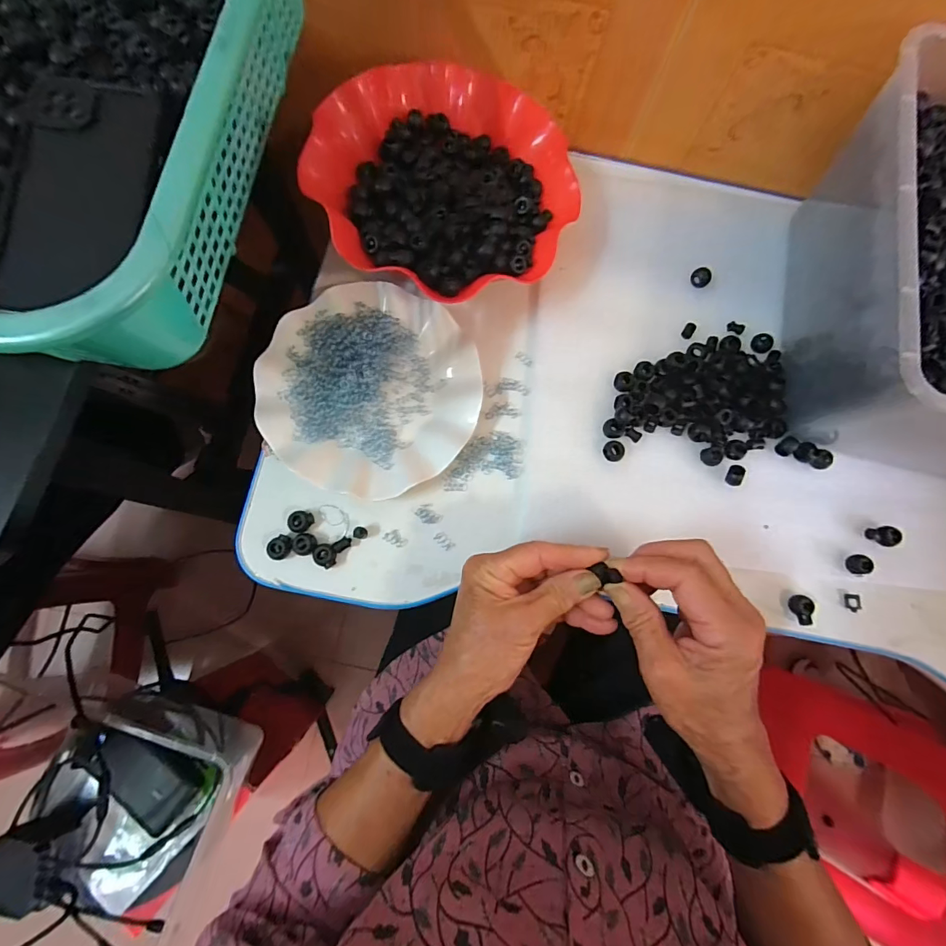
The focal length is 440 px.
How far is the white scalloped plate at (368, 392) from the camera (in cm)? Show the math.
Edge pixels: (253, 387), (482, 387)
Real span ≈ 19.3 cm
Span in pixels = 482 - 253 = 229 px
Distance from the camera = focal length × real span / span in pixels = 440 × 19.3 / 229 = 37.1 cm
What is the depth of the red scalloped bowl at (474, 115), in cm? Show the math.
Edge pixels: (297, 182), (578, 182)
Real span ≈ 24.3 cm
Span in pixels = 578 - 297 = 281 px
Distance from the camera = focal length × real span / span in pixels = 440 × 24.3 / 281 = 38.0 cm
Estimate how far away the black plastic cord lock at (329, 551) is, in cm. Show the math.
Edge pixels: (346, 536), (321, 567)
Real span ≈ 3.2 cm
Span in pixels = √((346 - 321)² + (567 - 536)²) = 40 px
Distance from the camera = focal length × real span / span in pixels = 440 × 3.2 / 40 = 35.2 cm
